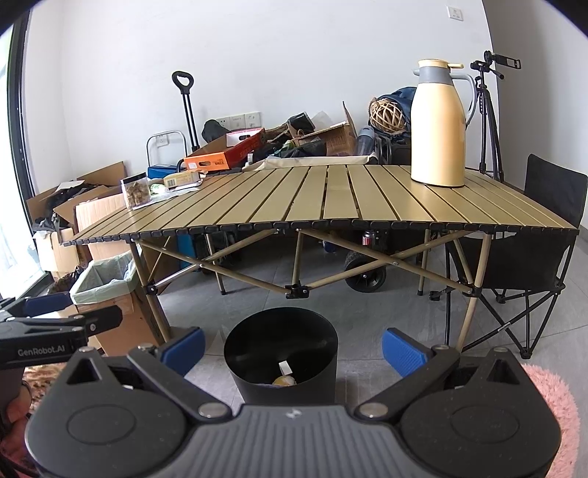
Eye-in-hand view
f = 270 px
Could you work out the distance between the black round trash bin at 280,349 and the spot at pixel 394,84? Use a full sentence.
The straight-line distance between the black round trash bin at 280,349 and the spot at pixel 394,84 is 137.5 centimetres.
Given the spot at pixel 190,212 and the black round trash bin at 280,349, return the one closer to the camera. Use a full sentence.
Of the spot at pixel 190,212 and the black round trash bin at 280,349, the shallower in depth is the spot at pixel 190,212.
From where this photo was taken, how far away is the spot at pixel 497,155? Use a full sentence.
Looking through the camera, the spot at pixel 497,155 is about 101.5 centimetres away.
I'd like to know which is nearer the camera: the spot at pixel 405,355 or the spot at pixel 394,84. Use a full sentence.
Between the spot at pixel 394,84 and the spot at pixel 405,355, the nearer to the camera turns out to be the spot at pixel 405,355.
